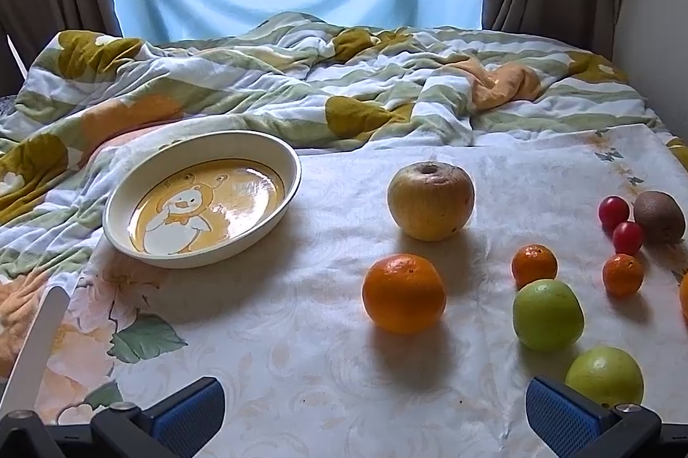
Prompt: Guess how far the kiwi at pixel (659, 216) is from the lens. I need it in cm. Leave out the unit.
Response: 36.5

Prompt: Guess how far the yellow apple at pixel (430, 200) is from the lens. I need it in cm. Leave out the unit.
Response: 35.4

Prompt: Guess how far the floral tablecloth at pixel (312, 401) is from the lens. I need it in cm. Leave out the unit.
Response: 29.5

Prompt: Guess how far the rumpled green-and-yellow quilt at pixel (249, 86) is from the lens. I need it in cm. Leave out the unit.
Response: 94.7

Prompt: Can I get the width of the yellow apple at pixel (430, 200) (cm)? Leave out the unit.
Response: 6.9

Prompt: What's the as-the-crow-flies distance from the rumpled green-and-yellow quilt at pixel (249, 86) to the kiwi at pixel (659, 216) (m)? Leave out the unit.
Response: 0.864

